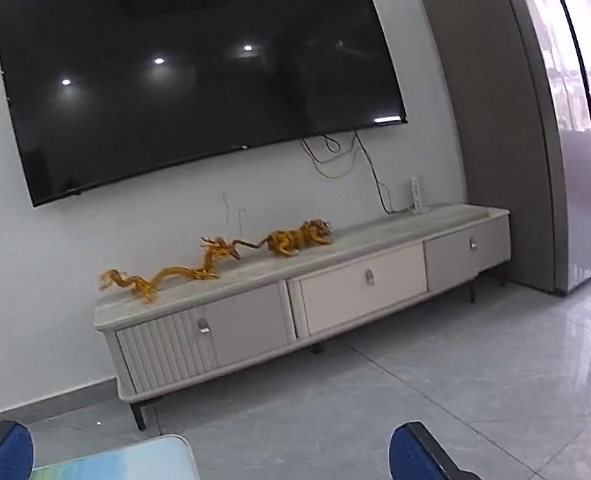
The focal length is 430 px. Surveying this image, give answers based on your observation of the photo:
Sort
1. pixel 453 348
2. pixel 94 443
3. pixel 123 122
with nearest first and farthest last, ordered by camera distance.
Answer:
pixel 94 443
pixel 123 122
pixel 453 348

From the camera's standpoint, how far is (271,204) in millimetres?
1699

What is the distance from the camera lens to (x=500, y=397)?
3.782 ft

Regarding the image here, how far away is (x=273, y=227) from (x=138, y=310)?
66.8cm

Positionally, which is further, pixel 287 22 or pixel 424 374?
pixel 287 22

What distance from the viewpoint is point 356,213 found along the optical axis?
187.3 centimetres

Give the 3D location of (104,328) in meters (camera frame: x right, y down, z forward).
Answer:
(-0.577, 0.263, 1.188)

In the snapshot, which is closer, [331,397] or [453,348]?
[331,397]

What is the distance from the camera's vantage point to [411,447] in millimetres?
99

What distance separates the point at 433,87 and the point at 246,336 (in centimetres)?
154.3

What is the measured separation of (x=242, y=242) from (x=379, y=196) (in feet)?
2.311

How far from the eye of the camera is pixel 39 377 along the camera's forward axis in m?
1.392

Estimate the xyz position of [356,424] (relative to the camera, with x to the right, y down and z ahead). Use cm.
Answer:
(19.6, 52.9, 116.8)

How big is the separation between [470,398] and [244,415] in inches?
28.73

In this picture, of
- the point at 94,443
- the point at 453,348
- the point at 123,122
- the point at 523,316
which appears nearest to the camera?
the point at 94,443

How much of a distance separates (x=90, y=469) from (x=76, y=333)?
3.786 ft

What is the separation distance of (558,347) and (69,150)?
1873 mm

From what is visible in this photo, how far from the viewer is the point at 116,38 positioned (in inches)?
52.02

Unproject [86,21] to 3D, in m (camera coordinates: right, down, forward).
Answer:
(-0.694, -0.823, 1.268)

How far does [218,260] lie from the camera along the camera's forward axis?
157.6 cm

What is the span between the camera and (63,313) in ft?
4.622

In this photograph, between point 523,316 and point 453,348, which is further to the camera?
point 523,316

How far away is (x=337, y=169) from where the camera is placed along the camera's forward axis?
181.4cm
